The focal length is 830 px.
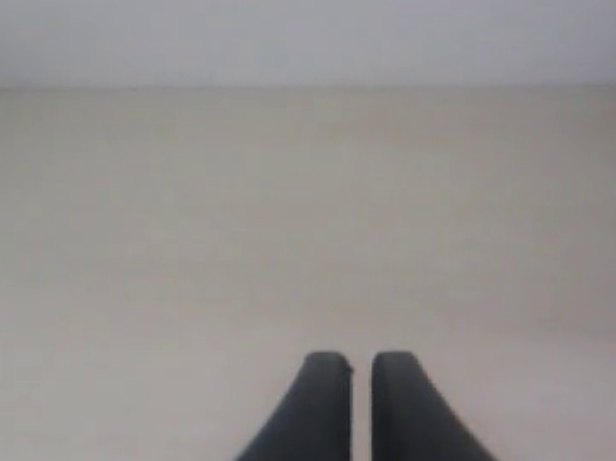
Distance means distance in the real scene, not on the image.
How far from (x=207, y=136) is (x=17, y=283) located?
19.3 centimetres

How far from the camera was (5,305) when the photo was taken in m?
0.456

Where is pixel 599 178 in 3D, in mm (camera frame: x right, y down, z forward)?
(186, -33, 520)

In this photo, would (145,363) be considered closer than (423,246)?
Yes

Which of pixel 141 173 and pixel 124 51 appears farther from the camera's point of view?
pixel 124 51

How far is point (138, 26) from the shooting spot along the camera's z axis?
2.188 ft

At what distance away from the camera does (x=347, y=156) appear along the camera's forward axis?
57.1 centimetres

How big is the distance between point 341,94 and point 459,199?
0.612ft

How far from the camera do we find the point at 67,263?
486 millimetres

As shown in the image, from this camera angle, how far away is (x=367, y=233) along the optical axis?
1.604 feet

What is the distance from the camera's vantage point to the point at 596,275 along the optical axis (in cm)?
43.6

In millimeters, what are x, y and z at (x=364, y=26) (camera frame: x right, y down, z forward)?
(43, -156, 635)

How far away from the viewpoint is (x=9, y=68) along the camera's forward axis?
70.7 centimetres

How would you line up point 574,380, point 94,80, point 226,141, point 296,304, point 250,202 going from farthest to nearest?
point 94,80 > point 226,141 > point 250,202 > point 296,304 > point 574,380

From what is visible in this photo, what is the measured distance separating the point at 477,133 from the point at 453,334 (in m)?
0.225

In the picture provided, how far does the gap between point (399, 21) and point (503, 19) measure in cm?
7.7

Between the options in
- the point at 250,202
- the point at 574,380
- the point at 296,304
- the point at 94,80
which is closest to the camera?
the point at 574,380

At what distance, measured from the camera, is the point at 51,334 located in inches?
17.00

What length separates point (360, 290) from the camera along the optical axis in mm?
442

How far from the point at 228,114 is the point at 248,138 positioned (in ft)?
0.152

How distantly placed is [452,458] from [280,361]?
322 millimetres

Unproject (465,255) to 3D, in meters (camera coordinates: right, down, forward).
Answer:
(0.088, 0.014, 0.461)
